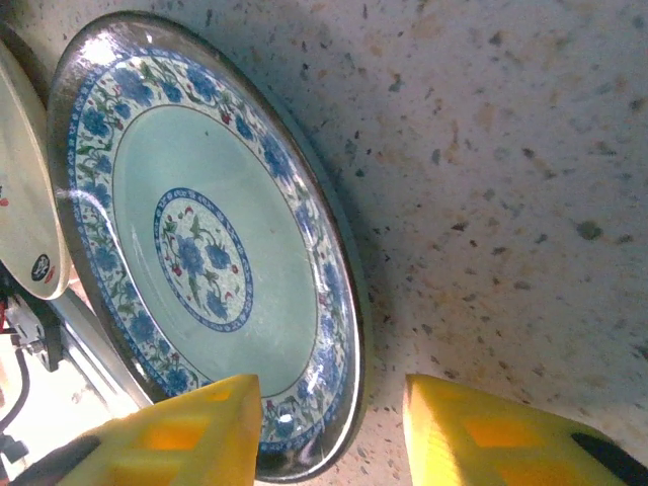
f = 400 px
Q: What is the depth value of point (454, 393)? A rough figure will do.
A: 3 inches.
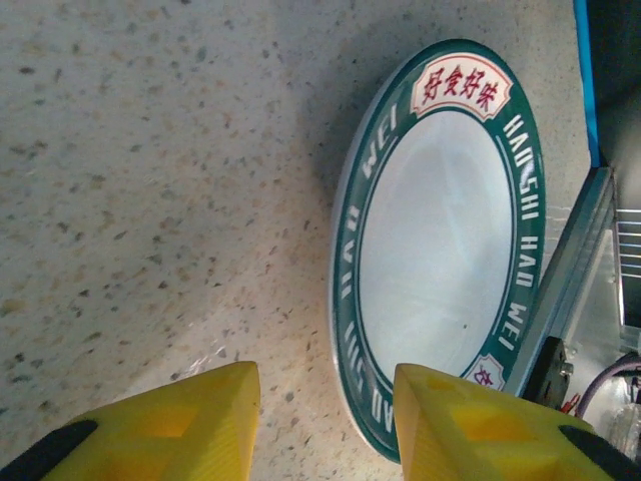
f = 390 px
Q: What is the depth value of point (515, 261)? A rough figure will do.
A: 9 inches.
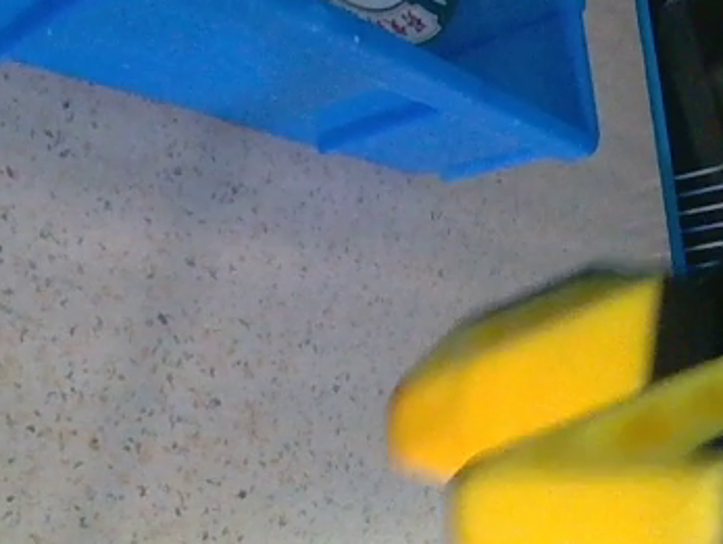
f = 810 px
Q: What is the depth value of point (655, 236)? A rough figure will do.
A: 29 inches.
